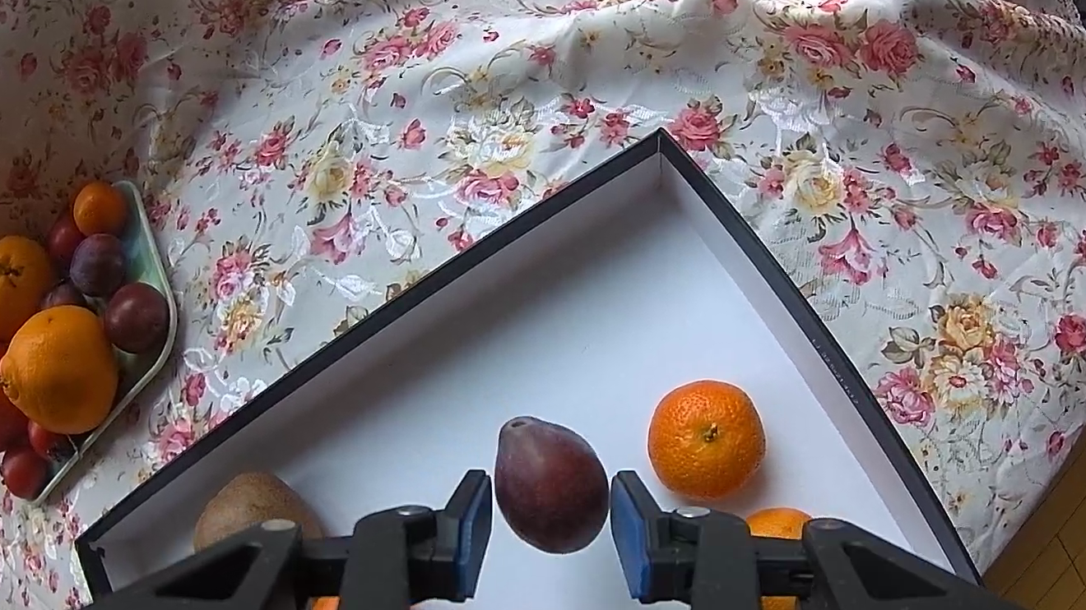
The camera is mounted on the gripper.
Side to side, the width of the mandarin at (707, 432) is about 0.040 m.
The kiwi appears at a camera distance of 0.206 m.
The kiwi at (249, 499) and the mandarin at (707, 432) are 0.168 m apart.
